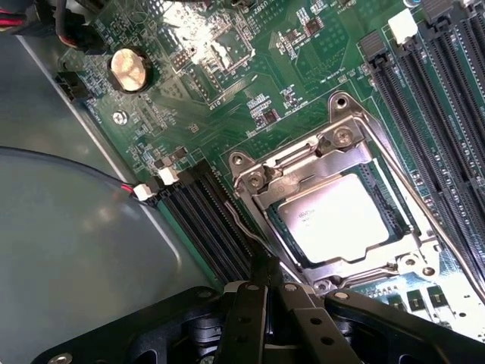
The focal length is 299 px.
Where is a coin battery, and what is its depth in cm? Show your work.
Pixel: (131, 69)
Endpoints: (118, 51), (141, 87)
Size in the image = sqrt((141 - 118)**2 + (87 - 51)**2) = 43 px
True size ~ 2.0 cm
Depth = focal length * true size / size in the image = 299 * 2.0 / 43 = 13.9 cm
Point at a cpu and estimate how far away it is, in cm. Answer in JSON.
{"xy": [334, 216], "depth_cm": 14.3}
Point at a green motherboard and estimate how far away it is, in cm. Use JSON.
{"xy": [227, 114], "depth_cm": 14.7}
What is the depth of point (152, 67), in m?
0.15
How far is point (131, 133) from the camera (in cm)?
16.8
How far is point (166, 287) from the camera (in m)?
0.17
